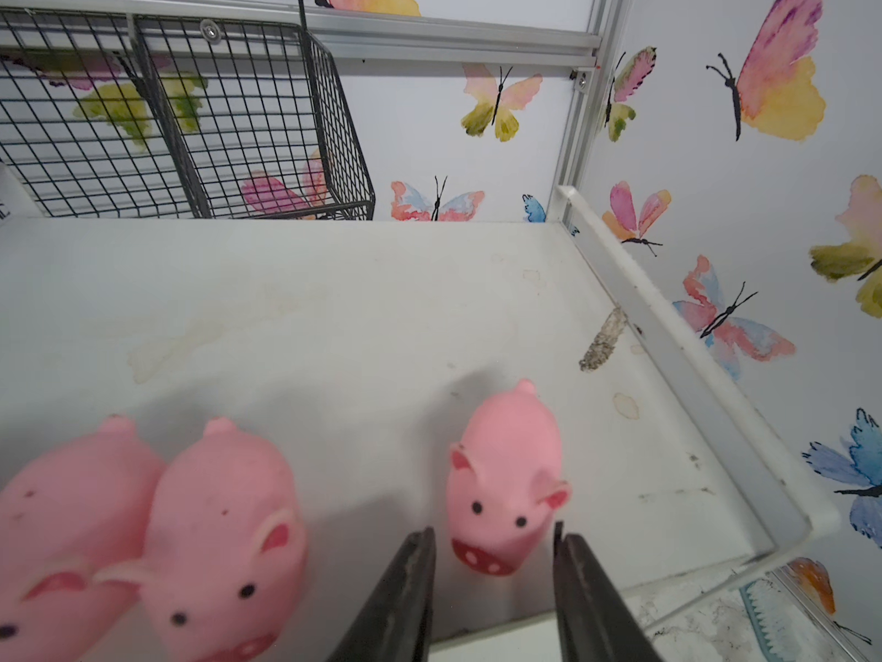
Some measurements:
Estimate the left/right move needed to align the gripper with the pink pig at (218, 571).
53mm to the left.
